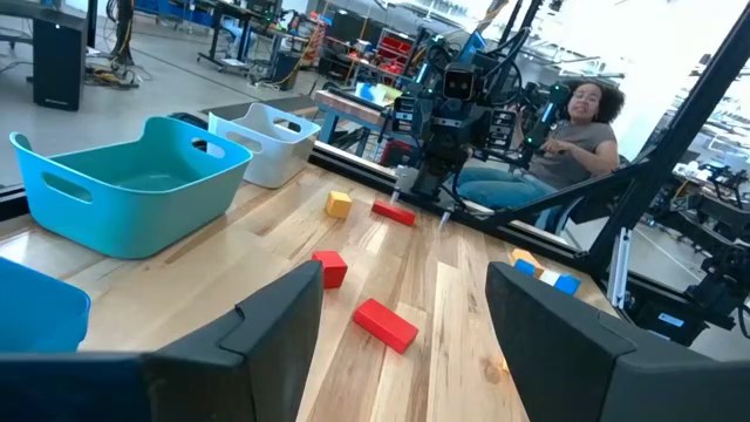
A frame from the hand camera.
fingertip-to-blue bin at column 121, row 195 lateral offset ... left 21.3 cm
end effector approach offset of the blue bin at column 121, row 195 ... 18.7 cm
